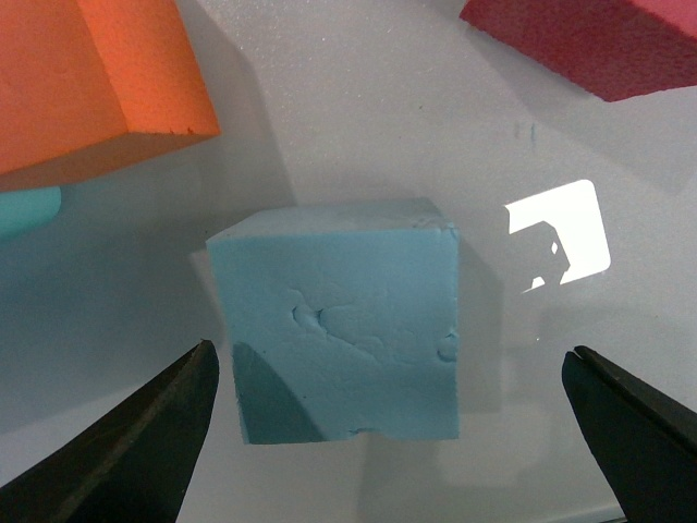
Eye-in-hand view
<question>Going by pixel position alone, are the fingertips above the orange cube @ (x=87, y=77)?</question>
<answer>no</answer>
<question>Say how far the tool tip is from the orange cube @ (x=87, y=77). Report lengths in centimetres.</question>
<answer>approx 9.7 cm</answer>
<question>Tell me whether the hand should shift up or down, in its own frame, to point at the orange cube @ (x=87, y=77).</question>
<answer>up</answer>
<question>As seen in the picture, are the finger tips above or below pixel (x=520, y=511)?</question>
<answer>above</answer>
